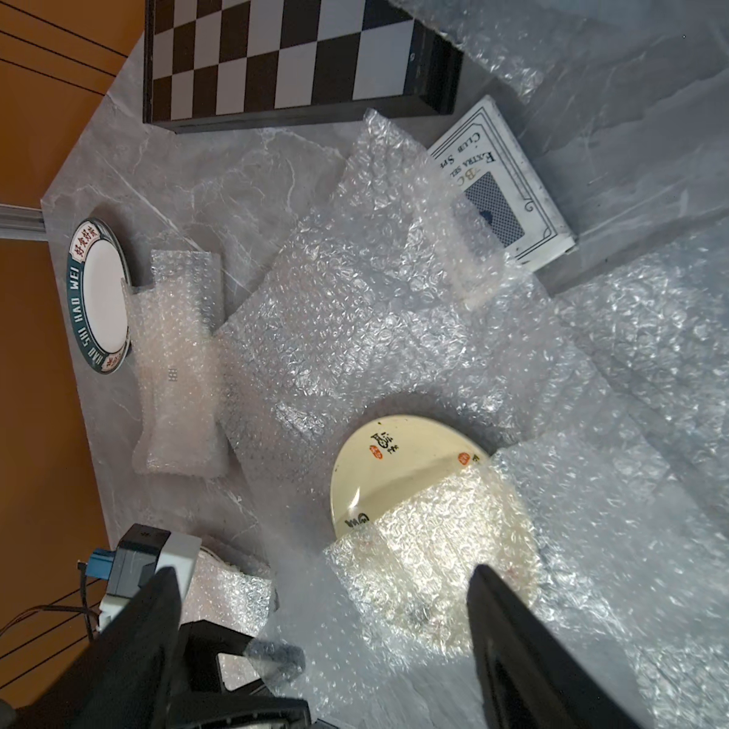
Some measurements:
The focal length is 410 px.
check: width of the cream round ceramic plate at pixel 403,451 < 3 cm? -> no
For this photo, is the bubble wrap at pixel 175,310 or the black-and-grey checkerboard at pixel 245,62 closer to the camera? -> black-and-grey checkerboard
